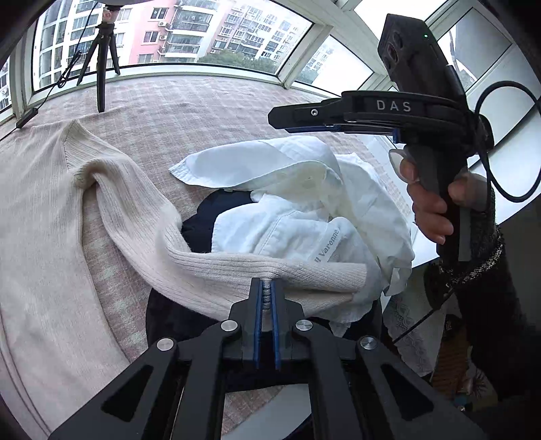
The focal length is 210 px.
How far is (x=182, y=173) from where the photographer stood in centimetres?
29.9

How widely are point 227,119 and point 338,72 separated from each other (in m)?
0.880

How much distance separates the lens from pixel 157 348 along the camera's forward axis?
0.200 feet

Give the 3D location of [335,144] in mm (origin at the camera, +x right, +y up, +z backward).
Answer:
(234, 284, -650)

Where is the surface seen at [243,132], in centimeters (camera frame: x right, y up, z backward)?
(-5.6, 21.5, -43.8)

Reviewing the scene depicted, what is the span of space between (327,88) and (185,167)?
106.6 cm

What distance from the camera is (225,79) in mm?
539

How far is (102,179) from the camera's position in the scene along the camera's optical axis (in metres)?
0.208

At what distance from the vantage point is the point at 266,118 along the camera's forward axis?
0.517 metres

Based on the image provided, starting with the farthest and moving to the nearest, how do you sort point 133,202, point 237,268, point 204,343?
1. point 133,202
2. point 237,268
3. point 204,343

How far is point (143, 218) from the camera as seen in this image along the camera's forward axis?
22.2 centimetres

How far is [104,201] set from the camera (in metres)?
0.207

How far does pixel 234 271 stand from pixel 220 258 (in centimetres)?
1.3

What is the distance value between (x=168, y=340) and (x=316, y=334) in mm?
59

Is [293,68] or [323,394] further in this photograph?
[293,68]

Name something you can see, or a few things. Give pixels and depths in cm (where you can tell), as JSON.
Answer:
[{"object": "crumpled white shirt", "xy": [304, 203]}, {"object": "checked cloth", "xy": [210, 102], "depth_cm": 44.3}, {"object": "dark navy garment", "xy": [200, 223]}, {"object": "cream knit sweater", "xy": [41, 210]}]

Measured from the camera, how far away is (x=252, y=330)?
81 millimetres

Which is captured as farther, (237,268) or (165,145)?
(165,145)
